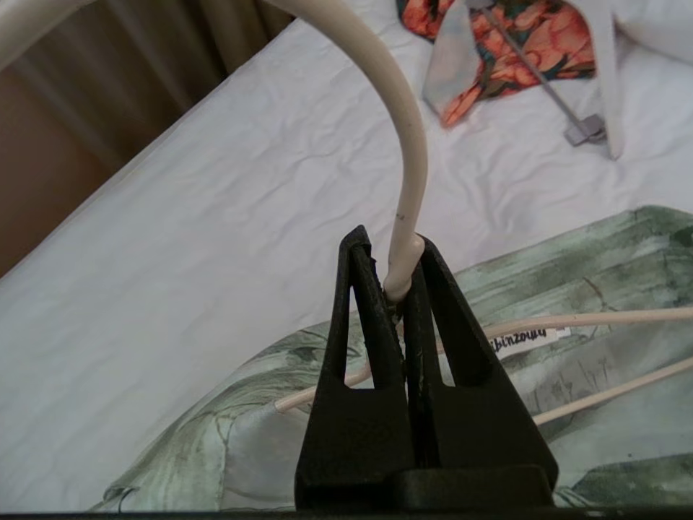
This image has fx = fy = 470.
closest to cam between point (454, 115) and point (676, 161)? Point (676, 161).
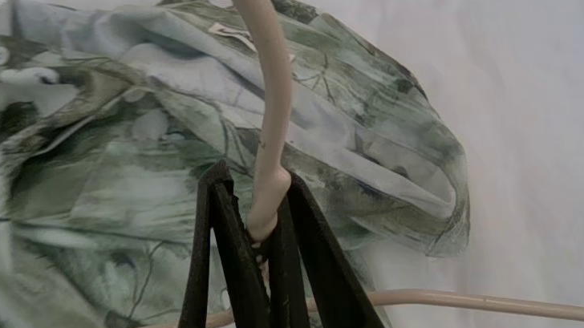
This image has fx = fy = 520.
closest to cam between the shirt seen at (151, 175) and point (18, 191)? Point (18, 191).
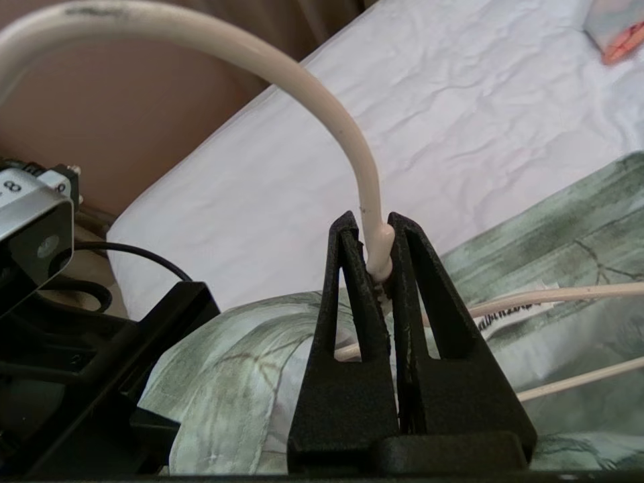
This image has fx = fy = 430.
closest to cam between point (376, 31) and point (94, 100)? Point (376, 31).
